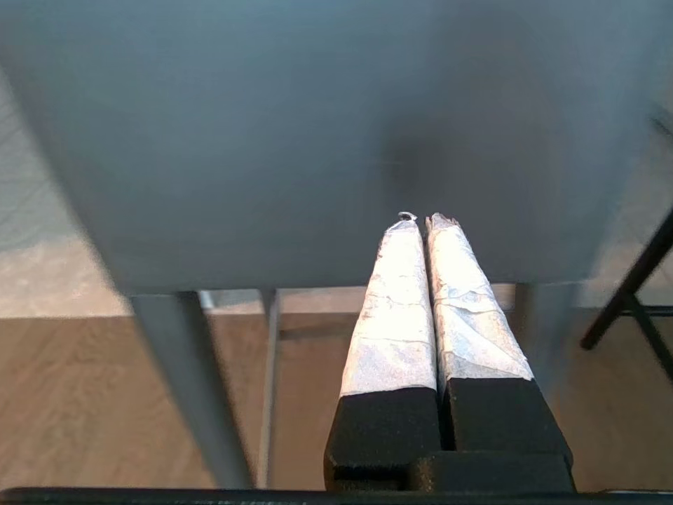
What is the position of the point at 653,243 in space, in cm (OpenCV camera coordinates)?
(51.4, -1.4, 68.2)

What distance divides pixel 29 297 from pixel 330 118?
3.823 ft

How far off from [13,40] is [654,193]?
150.2 centimetres

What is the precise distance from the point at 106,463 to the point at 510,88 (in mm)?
891

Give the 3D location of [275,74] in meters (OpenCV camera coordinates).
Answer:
(-0.033, -0.098, 0.255)

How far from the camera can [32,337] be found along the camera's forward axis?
106.3cm

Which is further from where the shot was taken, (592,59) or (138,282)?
(138,282)

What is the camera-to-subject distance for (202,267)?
34.6cm

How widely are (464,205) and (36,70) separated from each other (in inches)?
10.25

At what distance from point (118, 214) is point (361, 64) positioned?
0.191m

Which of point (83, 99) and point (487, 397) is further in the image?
point (83, 99)

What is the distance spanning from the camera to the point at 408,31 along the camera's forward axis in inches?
9.30

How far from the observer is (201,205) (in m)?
0.311

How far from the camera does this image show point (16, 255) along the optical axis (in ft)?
4.206

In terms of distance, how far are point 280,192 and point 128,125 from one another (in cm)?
9.5

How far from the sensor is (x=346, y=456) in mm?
68

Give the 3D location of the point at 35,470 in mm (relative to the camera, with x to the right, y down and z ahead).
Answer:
(-519, 379, 832)

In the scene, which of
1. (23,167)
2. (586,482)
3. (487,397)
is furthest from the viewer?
(23,167)

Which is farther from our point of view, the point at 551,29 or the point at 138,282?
the point at 138,282

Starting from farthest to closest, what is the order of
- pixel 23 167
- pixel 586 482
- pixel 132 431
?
pixel 23 167 > pixel 132 431 > pixel 586 482

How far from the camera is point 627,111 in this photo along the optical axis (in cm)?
25.7

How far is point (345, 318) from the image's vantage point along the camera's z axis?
1008 millimetres

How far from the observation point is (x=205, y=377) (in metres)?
0.456
